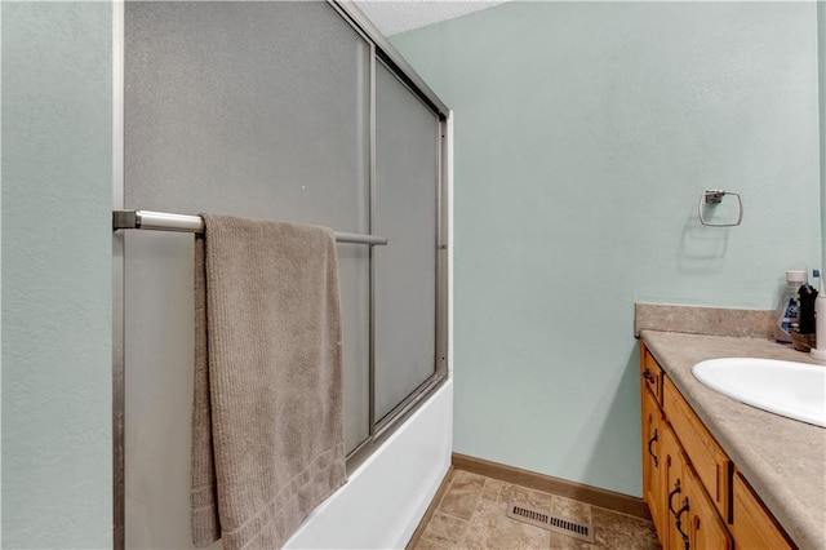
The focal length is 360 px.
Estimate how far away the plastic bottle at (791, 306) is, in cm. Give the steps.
Endpoints: (797, 270), (780, 342)
Physical size ≈ 26.9 cm
Size in the image = √((797 − 780)² + (342 − 270)²) = 74 px
Depth = focal length × physical size / size in the image = 360 × 26.9 / 74 = 130.9 cm
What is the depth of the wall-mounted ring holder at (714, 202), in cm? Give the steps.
Endpoints: (697, 208), (744, 208)
Physical size ≈ 18.3 cm
Size in the image = 744 − 697 = 47 px
Depth = focal length × physical size / size in the image = 360 × 18.3 / 47 = 140.2 cm
